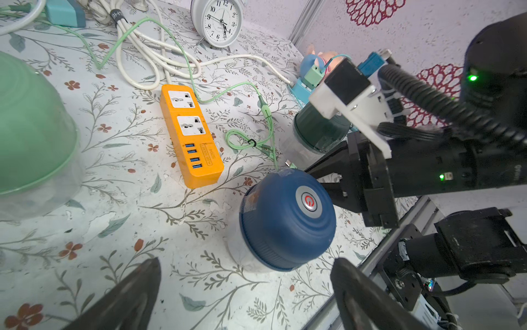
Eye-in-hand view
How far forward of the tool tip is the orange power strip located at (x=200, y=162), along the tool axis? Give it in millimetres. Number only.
150
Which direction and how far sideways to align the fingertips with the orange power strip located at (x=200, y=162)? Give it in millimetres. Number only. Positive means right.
-64
